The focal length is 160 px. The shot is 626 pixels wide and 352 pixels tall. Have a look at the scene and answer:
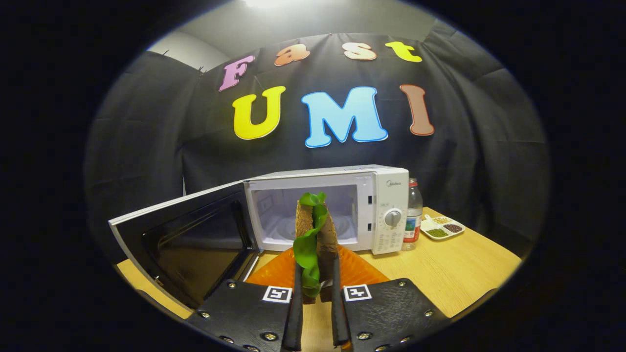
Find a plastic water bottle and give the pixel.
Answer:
[413,212]

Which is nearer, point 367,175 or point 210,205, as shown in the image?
point 210,205

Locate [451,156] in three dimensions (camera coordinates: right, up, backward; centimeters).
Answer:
(63.2, 14.2, -55.0)

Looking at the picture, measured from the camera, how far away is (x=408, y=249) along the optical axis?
1.092 feet

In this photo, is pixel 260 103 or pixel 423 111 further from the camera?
pixel 260 103

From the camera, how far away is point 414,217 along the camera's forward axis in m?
0.318

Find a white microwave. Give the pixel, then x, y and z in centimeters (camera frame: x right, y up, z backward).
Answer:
(386, 205), at (14.4, -5.5, -30.8)

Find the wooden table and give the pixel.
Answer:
[464,274]

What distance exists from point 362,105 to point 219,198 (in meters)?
0.637

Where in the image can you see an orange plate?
[359,271]

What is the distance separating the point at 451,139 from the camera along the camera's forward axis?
0.536 m

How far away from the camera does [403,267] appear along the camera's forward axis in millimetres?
276

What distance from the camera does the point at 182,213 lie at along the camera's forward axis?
0.495 ft

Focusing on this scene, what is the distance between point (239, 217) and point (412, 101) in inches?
32.60

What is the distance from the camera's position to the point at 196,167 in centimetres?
74.7

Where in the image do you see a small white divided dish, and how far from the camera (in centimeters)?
[442, 228], 36.8 centimeters

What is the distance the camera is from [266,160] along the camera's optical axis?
694 mm

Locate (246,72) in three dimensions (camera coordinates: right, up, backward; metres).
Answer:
(-0.444, 0.793, -0.692)

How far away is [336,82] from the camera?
598mm

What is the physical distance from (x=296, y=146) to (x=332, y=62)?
563 millimetres

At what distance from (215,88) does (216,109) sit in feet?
0.800

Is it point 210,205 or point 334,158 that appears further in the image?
point 334,158
